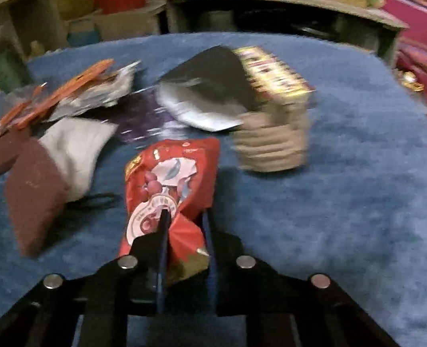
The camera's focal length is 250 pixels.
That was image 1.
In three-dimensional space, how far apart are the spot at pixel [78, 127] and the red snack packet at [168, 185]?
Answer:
0.127 m
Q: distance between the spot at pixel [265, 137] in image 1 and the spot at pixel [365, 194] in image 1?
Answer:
0.090 m
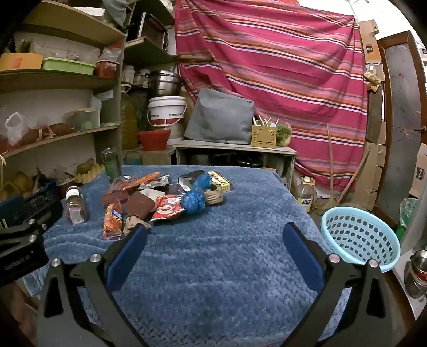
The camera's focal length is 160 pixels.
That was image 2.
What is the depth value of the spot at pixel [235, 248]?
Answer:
0.254 m
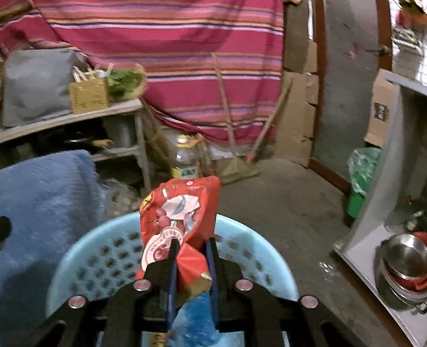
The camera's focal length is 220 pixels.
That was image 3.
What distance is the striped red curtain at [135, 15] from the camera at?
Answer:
0.858 m
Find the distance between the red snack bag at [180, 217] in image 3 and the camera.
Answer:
0.124 m
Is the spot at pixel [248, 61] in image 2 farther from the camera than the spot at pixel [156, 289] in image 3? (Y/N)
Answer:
Y
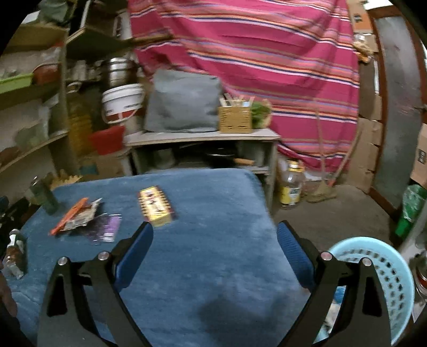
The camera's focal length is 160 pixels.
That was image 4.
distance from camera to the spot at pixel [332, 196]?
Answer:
1.095 m
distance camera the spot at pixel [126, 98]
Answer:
0.809 m
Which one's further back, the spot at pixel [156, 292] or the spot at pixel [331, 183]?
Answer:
the spot at pixel [331, 183]
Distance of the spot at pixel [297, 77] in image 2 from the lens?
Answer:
1.042 m
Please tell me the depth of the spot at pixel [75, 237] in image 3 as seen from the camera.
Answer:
0.251 m
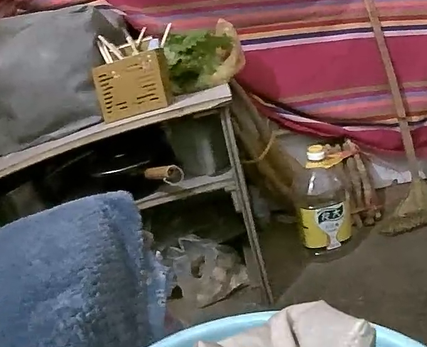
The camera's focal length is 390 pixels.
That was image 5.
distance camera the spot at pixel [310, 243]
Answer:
1.059 m
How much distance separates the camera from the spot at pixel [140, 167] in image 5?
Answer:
0.869 m
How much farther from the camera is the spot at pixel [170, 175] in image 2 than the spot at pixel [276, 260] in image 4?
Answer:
0.361 m
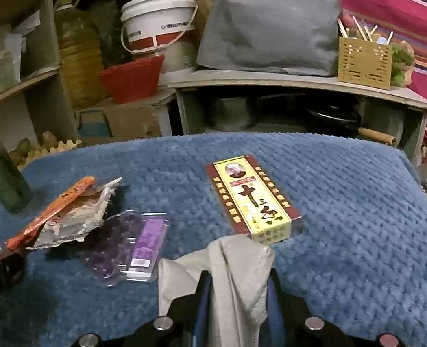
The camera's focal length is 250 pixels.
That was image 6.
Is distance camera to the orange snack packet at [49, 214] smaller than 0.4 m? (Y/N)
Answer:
Y
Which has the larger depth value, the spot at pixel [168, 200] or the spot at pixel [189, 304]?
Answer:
the spot at pixel [168, 200]
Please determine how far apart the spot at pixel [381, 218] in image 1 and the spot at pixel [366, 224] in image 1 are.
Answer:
0.016 m
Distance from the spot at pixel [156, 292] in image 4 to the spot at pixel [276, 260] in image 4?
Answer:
0.175 m
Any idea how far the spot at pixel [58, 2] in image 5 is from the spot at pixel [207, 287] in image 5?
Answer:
0.943 m
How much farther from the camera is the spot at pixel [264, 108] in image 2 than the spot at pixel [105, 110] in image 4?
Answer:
0.358 m
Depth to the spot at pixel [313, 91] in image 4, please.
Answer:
0.976 m
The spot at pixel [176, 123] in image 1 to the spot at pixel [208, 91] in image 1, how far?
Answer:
0.049 m
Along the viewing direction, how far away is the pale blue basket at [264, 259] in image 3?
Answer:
0.227 m
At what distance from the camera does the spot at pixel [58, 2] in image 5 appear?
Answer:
1.008 m
